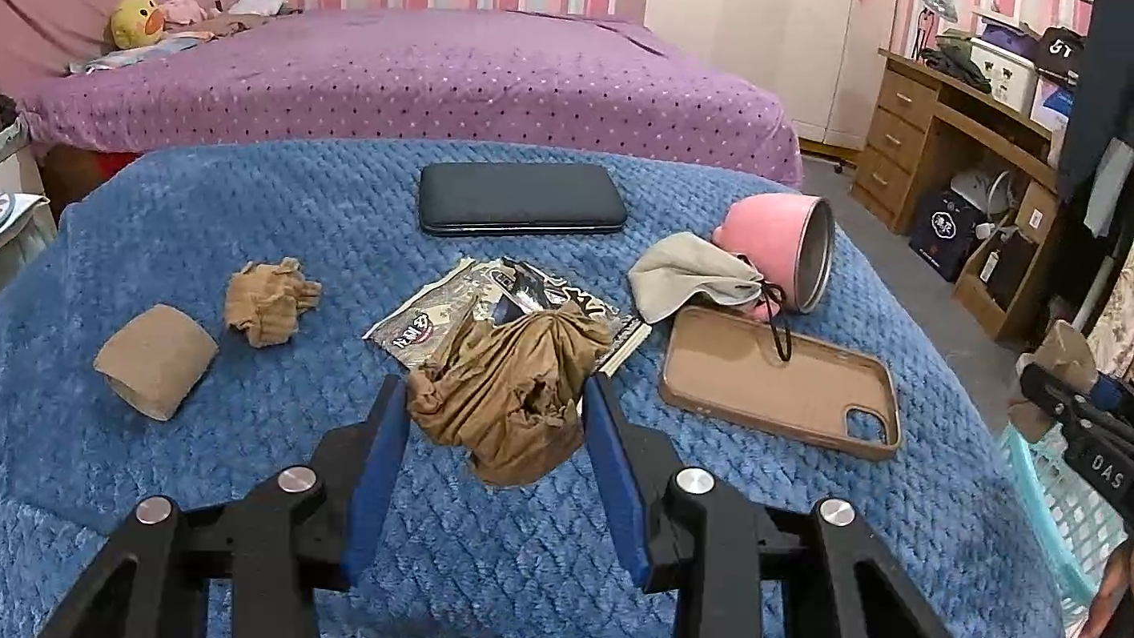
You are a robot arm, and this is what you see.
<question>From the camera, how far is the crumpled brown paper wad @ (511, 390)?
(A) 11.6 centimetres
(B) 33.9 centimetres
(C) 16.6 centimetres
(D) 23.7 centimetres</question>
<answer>A</answer>
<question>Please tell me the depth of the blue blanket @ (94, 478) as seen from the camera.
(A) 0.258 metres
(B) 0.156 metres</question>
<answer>B</answer>
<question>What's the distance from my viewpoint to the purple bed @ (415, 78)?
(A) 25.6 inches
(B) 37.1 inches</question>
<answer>B</answer>
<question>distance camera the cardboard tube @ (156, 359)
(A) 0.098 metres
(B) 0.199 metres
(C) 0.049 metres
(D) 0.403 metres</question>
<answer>B</answer>
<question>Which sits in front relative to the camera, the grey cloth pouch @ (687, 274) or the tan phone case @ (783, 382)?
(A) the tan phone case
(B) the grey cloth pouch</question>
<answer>A</answer>
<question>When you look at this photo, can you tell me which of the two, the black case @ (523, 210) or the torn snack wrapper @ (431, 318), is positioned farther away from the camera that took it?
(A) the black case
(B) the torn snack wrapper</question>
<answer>A</answer>
